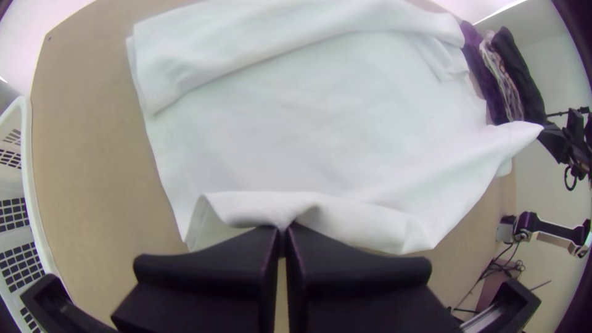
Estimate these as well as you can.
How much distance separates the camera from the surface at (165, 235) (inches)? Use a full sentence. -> The image puts the surface at (165, 235) at a depth of 6.9 inches.
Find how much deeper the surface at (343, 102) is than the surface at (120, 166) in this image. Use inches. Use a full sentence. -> From the viewpoint, the surface at (343, 102) is farther than the surface at (120, 166) by approximately 2.1 inches.
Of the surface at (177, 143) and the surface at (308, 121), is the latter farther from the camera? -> yes
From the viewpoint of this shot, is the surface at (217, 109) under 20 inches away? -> yes
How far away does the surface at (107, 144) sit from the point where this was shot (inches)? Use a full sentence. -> The distance from the camera to the surface at (107, 144) comes out to 6.4 inches.
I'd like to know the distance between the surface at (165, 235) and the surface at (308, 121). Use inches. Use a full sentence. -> The real-world distance between the surface at (165, 235) and the surface at (308, 121) is approximately 7.1 inches.
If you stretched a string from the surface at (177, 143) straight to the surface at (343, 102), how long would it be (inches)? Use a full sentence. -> Measured in 3D, the distance from the surface at (177, 143) to the surface at (343, 102) is 6.9 inches.
